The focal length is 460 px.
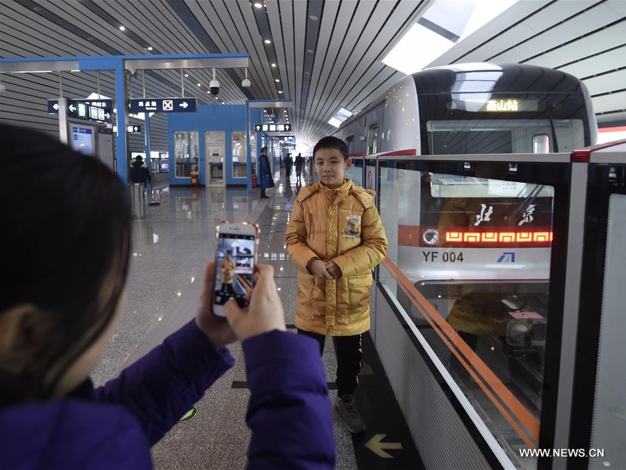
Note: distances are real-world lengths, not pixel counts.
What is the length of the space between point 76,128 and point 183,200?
18.8 feet

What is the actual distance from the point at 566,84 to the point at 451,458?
4.42 m

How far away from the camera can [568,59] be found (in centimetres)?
970

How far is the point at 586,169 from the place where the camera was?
38.6 inches

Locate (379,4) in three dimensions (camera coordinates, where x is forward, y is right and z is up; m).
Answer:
(10.66, 1.52, 5.29)

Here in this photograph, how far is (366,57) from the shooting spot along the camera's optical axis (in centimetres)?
1539

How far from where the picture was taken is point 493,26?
9844 mm

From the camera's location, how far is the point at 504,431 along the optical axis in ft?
5.17

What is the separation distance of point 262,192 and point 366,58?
575 centimetres

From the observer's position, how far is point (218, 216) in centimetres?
1076

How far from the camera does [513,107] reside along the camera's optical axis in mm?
4887

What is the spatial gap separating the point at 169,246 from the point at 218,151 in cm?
1444

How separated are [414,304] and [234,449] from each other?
4.34 feet

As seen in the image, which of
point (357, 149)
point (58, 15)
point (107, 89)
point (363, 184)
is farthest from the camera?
point (107, 89)

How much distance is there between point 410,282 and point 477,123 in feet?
8.36

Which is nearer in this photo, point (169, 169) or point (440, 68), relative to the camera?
point (440, 68)

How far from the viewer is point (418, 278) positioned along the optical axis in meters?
3.15

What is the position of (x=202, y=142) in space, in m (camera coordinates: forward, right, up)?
(21.02, -4.99, 4.17)

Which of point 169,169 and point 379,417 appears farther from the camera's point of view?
point 169,169

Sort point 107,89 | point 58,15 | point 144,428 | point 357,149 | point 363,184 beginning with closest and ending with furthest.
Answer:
point 144,428, point 363,184, point 357,149, point 58,15, point 107,89

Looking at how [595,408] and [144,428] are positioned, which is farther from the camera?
[595,408]

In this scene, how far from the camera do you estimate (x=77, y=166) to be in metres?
0.51

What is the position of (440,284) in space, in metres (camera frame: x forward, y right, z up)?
(3.09, 0.85, -0.33)
